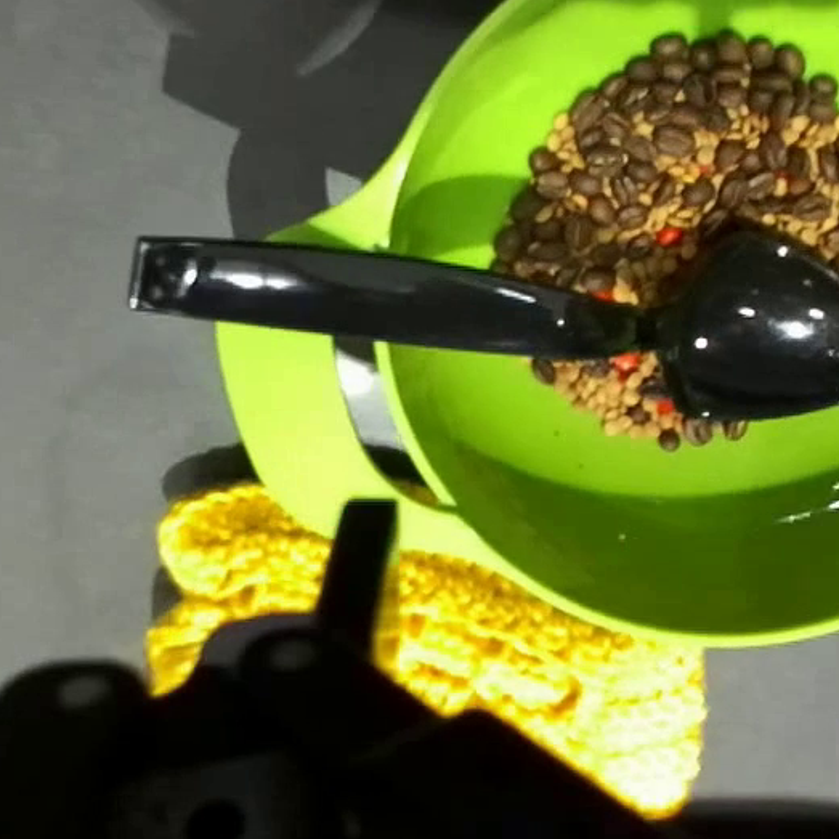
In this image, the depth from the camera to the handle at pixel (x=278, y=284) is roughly 26cm.
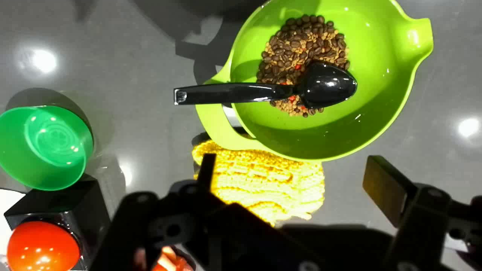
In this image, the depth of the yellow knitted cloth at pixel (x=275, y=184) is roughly 37cm.
